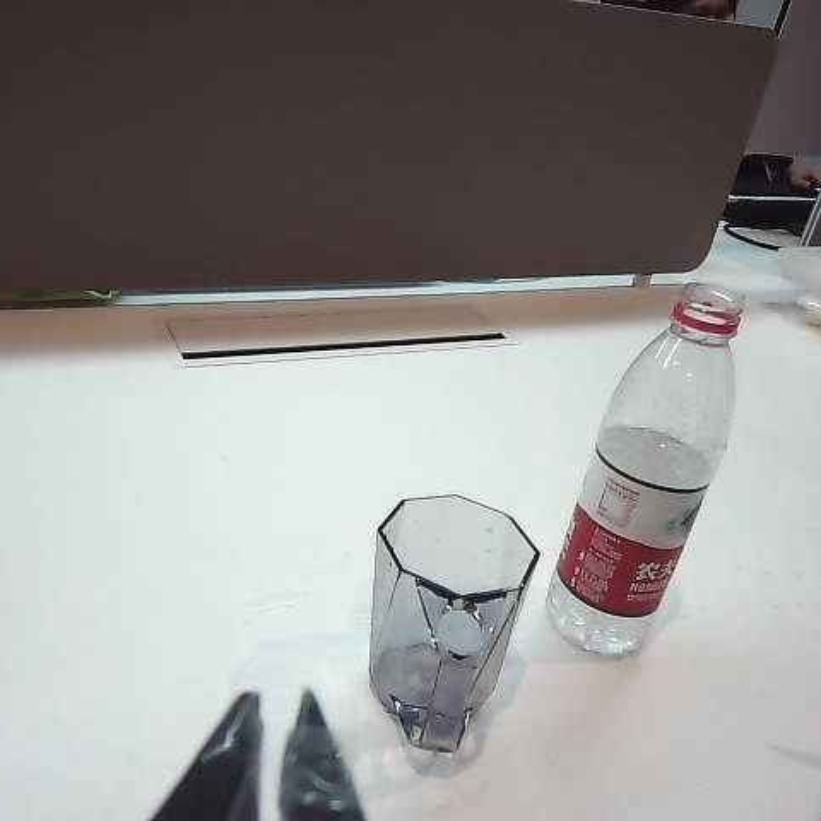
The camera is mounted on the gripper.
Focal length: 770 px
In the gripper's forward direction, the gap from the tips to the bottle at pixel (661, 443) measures 0.292 m.
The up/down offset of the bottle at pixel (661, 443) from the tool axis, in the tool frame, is 0.136 m down.
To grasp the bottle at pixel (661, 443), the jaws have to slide right.
